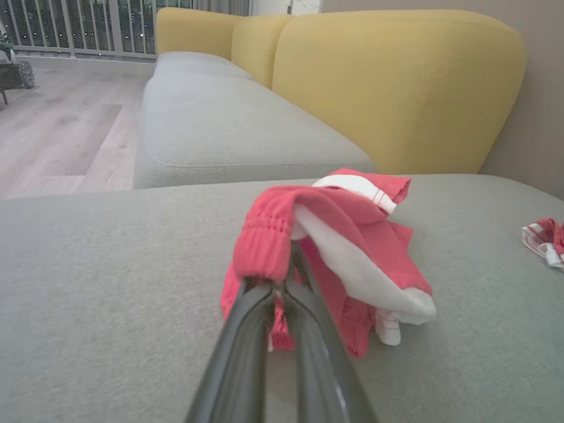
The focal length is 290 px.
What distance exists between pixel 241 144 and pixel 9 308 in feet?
1.55

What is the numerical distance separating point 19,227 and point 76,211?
0.05 m

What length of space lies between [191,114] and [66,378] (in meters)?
0.65

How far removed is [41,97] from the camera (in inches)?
72.76

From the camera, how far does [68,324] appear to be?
193 mm

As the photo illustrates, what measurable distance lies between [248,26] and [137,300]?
2010 millimetres

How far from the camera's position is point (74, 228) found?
11.18 inches

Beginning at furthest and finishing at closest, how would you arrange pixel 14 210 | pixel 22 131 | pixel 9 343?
pixel 22 131 > pixel 14 210 > pixel 9 343

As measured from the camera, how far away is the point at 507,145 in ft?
2.35

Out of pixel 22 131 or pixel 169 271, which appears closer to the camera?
pixel 169 271

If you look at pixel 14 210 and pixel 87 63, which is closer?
pixel 14 210

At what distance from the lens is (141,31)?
2865mm

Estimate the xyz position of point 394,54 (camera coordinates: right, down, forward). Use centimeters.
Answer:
(26.9, -37.7, 68.1)

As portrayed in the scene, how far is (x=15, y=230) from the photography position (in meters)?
0.28

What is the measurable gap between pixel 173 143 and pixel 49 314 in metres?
0.43

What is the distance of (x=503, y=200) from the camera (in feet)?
1.56

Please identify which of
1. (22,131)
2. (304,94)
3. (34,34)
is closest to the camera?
(304,94)

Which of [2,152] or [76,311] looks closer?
[76,311]

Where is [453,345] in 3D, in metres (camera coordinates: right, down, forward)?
(0.131, 0.103, 0.222)

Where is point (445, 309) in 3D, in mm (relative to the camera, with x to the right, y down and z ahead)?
(139, 84, 249)

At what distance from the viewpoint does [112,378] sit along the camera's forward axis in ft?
0.55

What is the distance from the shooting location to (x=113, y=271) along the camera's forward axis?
0.781 feet

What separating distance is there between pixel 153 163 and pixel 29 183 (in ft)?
2.63
